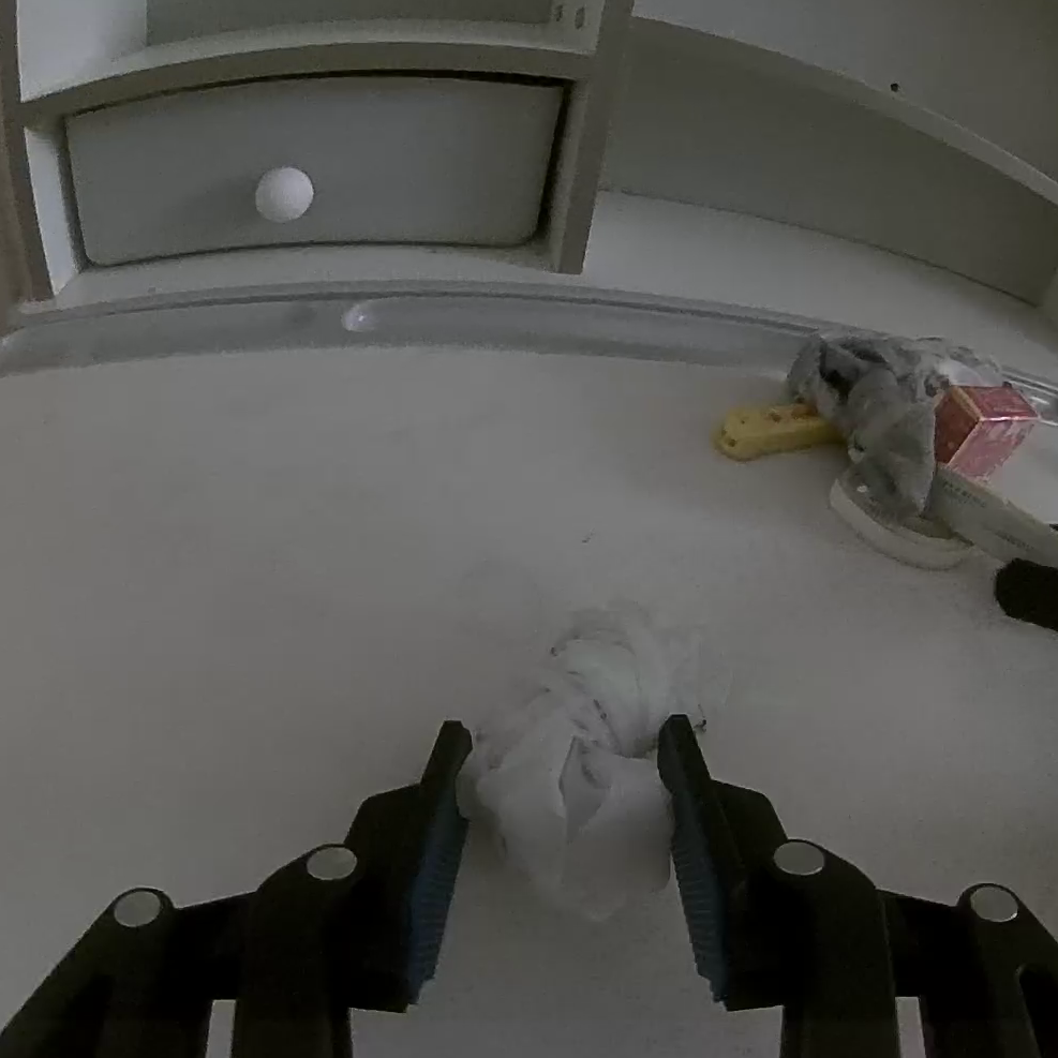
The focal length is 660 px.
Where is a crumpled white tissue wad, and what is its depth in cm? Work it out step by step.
Location: (595, 728)
Endpoints: (481, 724), (657, 775)
Size in pixels = √((657 − 481)² + (775 − 724)²) = 183 px
Actual size ≈ 3.3 cm
Distance from the camera = focal length × actual size / size in pixels = 660 × 3.3 / 183 = 11.9 cm
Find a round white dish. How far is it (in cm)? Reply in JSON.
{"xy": [896, 533], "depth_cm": 19.1}
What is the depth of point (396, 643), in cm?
16.1
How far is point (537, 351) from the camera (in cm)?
24.9
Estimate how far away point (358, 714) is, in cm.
14.9
